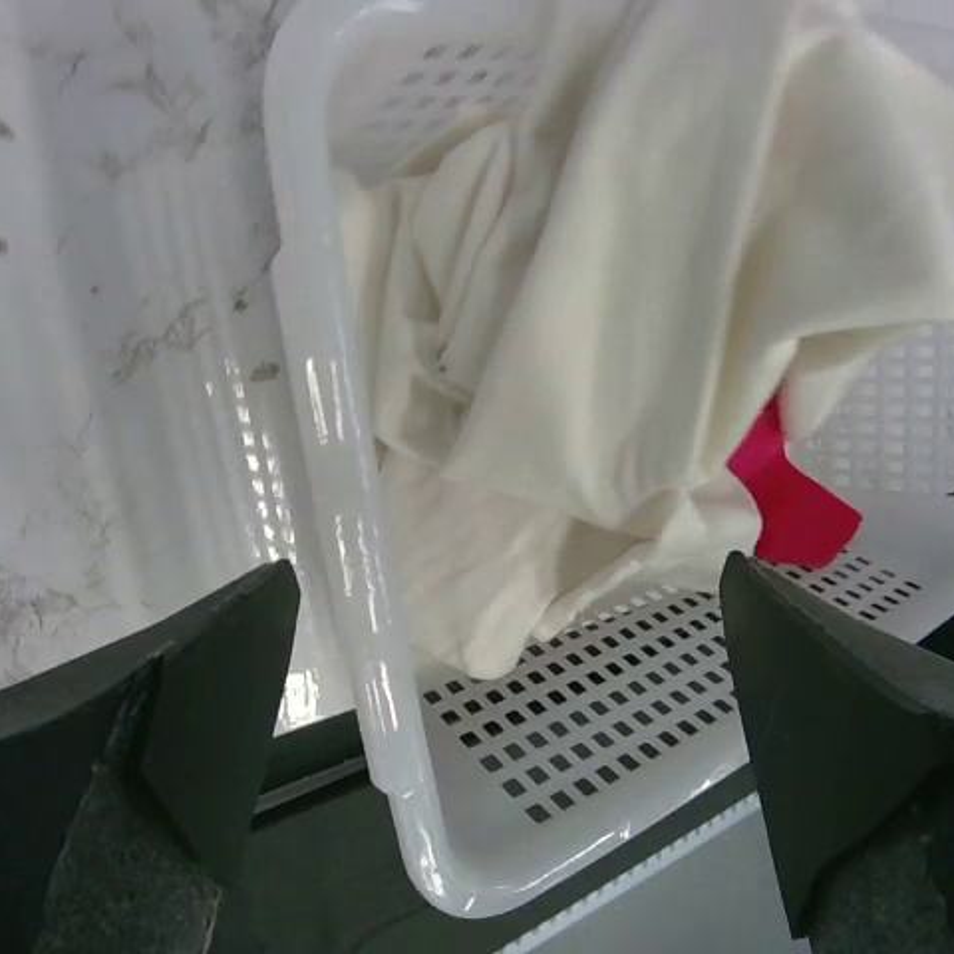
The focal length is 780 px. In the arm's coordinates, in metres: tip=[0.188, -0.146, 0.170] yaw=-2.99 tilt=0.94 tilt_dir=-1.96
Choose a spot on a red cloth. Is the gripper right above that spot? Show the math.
Red cloth: pixel (788, 497)
Where the gripper would land: (379, 534)
Offset right in the picture ≈ 0.251 m
Offset up in the picture ≈ -0.018 m, after correcting for the viewing angle (in raw pixels, the point is above the landing spot)
Picture right, in the arm's axes = (cos(yaw), sin(yaw)) = (cos(-2.99), sin(-2.99)) = (-0.989, -0.151)
Picture up, in the arm's axes = (-sin(yaw), cos(yaw)) = (0.151, -0.989)
Move = offset right · picture right + offset up · picture up = 0.251 · (-0.989, -0.151) + (-0.018) · (0.151, -0.989) = (-0.251, -0.020) m
Goal = tip + move = (0.188, -0.146) + (-0.251, -0.020) = (-0.063, -0.166) m
Distance to move = √((-0.251)² + (-0.020)²) = 0.252 m
Lined up (within 0.02 m)? 0.252 ≥ 0.02, so no
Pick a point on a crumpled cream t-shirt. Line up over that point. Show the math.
Crumpled cream t-shirt: pixel (662, 301)
Where the gripper would land: (379, 534)
Offset right in the picture ≈ 0.060 m
Offset up in the picture ≈ 0.058 m
Picture right, in the arm's axes = (cos(yaw), sin(yaw)) = (cos(-2.99), sin(-2.99)) = (-0.989, -0.151)
Picture up, in the arm's axes = (-sin(yaw), cos(yaw)) = (0.151, -0.989)
Move = offset right · picture right + offset up · picture up = 0.060 · (-0.989, -0.151) + 0.058 · (0.151, -0.989) = (-0.051, -0.066) m
Goal = tip + move = (0.188, -0.146) + (-0.051, -0.066) = (0.137, -0.212) m
Distance to move = √((-0.051)² + (-0.066)²) = 0.083 m
Already lined up (within 0.02 m)? 0.083 ≥ 0.02, so no
